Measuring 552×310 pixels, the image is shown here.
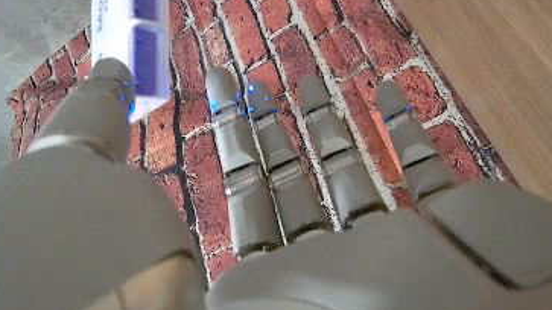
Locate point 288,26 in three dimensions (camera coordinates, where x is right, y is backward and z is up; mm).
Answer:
(22, -633, 221)

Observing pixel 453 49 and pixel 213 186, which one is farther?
pixel 213 186

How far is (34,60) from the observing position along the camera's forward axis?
97.6 centimetres

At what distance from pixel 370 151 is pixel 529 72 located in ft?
0.699

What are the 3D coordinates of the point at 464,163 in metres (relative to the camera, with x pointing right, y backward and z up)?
(0.241, -0.443, -0.010)

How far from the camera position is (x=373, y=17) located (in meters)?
0.571

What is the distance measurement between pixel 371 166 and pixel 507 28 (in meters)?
0.221

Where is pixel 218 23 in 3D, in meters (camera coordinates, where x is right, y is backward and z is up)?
(-0.122, -0.705, 0.254)

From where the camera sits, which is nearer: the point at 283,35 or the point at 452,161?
the point at 452,161

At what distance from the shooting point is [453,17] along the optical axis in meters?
0.393

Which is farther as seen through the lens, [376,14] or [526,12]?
[376,14]

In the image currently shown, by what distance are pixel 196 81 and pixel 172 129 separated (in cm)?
12.0

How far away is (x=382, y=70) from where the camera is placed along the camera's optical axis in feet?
1.737

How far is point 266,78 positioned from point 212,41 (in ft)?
0.552

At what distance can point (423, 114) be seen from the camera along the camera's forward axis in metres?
0.481

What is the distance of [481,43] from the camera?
1.185 ft

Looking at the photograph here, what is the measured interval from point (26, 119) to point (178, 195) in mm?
507

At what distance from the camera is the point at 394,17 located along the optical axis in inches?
21.87

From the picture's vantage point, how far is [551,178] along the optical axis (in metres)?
0.346

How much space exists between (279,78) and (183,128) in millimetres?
191

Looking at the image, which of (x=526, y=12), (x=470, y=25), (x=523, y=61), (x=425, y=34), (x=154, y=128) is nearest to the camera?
(x=526, y=12)

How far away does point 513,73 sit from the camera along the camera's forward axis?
1.090 ft

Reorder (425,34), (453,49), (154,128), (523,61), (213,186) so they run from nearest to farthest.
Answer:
1. (523,61)
2. (453,49)
3. (425,34)
4. (213,186)
5. (154,128)
